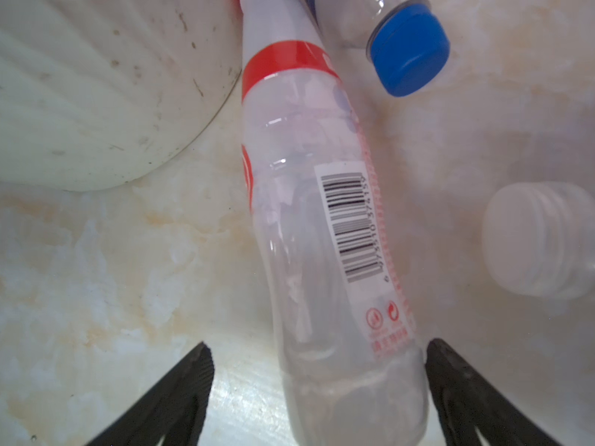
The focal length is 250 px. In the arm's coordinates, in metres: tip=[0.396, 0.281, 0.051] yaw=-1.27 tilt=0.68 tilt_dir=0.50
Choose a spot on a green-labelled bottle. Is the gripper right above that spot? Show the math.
Green-labelled bottle: pixel (575, 239)
Where the gripper would land: (326, 329)
Gap right in the image ≈ 0.086 m
Gap up in the image ≈ 0.038 m
Image right, in the arm's axes = (cos(yaw), sin(yaw)) = (cos(-1.27), sin(-1.27)) = (0.296, -0.955)
Image up, in the arm's axes = (-sin(yaw), cos(yaw)) = (0.955, 0.296)
Move = gap right × image right + gap up × image up = 0.086 × (0.296, -0.955) + 0.038 × (0.955, 0.296) = (0.062, -0.071) m
Target = tip + move = (0.396, 0.281) + (0.062, -0.071) = (0.458, 0.210) m
Length of the move = √(0.062² + (-0.071)²) = 0.094 m
Lined up (within 0.02 m)? 0.094 ≥ 0.02, so no
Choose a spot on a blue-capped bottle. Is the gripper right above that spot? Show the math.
Blue-capped bottle: pixel (408, 57)
Where the gripper would land: (326, 329)
Gap right in the image ≈ 0.041 m
Gap up in the image ≈ 0.112 m
Image right, in the arm's axes = (cos(yaw), sin(yaw)) = (cos(-1.27), sin(-1.27)) = (0.296, -0.955)
Image up, in the arm's axes = (-sin(yaw), cos(yaw)) = (0.955, 0.296)
Move = gap right × image right + gap up × image up = 0.041 × (0.296, -0.955) + 0.112 × (0.955, 0.296) = (0.119, -0.006) m
Target = tip + move = (0.396, 0.281) + (0.119, -0.006) = (0.515, 0.275) m
Length of the move = √(0.119² + (-0.006)²) = 0.119 m
Lined up (within 0.02 m)? 0.119 ≥ 0.02, so no
